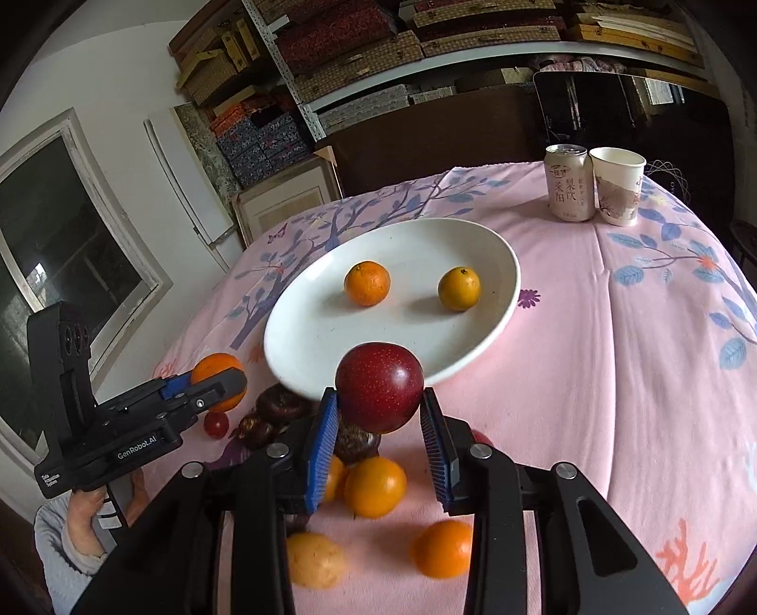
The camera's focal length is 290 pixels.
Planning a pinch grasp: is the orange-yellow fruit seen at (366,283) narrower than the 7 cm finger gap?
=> Yes
